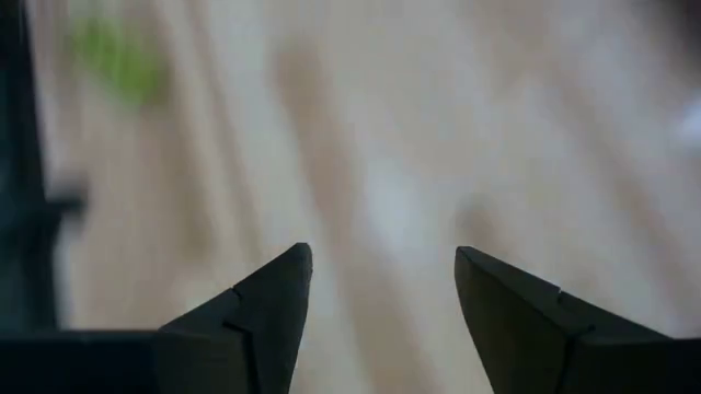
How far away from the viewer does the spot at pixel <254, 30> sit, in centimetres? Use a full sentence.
The depth of the spot at pixel <254, 30> is 27.3 centimetres.

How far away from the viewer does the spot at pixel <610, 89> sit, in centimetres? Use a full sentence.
The depth of the spot at pixel <610, 89> is 31.8 centimetres.

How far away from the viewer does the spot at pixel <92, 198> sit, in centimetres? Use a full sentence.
The depth of the spot at pixel <92, 198> is 21.1 centimetres.

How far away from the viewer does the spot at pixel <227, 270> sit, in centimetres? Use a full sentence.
The depth of the spot at pixel <227, 270> is 21.1 centimetres.

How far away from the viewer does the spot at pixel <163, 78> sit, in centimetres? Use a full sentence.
The depth of the spot at pixel <163, 78> is 24.5 centimetres.

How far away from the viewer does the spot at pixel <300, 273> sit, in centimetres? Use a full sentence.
The depth of the spot at pixel <300, 273> is 8.9 centimetres.

